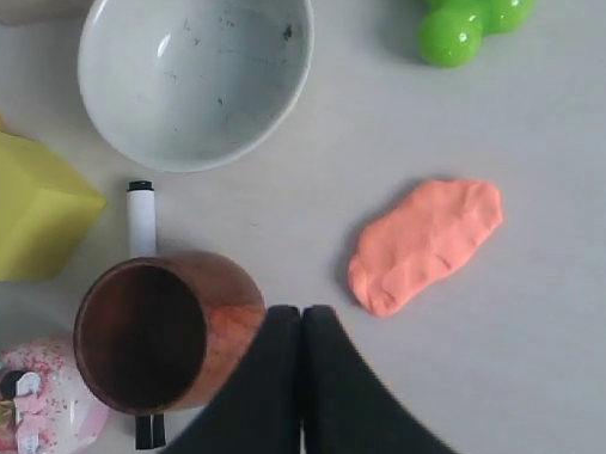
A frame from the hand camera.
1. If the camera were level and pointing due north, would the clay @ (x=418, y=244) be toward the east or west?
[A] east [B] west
[A]
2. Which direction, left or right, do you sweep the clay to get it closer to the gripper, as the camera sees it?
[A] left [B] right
[A]
